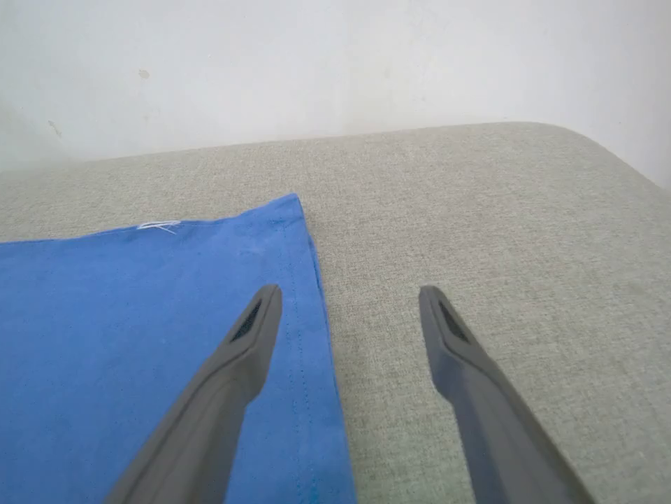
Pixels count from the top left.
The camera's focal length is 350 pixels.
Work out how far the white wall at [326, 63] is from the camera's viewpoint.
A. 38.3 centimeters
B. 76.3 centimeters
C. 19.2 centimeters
A
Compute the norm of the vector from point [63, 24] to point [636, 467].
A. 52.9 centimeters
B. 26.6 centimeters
A
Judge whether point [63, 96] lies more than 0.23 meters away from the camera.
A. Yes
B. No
A
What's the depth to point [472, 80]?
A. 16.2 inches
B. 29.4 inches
A
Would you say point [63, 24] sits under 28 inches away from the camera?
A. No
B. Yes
B
